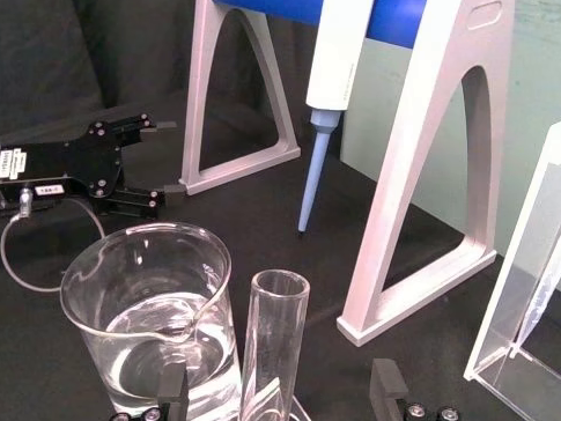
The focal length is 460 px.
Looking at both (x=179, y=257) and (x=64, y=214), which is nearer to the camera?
(x=179, y=257)

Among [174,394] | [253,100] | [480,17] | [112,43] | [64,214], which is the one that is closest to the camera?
[174,394]

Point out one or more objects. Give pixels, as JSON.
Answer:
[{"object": "tube", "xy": [267, 364]}]

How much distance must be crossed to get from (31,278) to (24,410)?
15.1 centimetres

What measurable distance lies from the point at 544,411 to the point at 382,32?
0.264 m

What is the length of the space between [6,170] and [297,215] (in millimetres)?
289

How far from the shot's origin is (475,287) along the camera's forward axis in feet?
1.328

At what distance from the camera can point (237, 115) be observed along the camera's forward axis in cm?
74.1

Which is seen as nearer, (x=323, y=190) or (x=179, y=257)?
(x=179, y=257)

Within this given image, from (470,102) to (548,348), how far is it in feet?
0.618

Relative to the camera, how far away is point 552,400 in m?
0.305

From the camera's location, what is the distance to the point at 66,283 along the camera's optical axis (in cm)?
24.1

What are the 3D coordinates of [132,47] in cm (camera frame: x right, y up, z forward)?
(-25.8, 28.3, 78.3)

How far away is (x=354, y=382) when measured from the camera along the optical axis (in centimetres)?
33.0

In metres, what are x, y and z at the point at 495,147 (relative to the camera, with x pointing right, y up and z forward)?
(0.154, 0.045, 0.339)

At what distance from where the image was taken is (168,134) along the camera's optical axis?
27.12 inches

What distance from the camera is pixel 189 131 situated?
0.514 m

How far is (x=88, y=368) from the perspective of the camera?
0.336 m
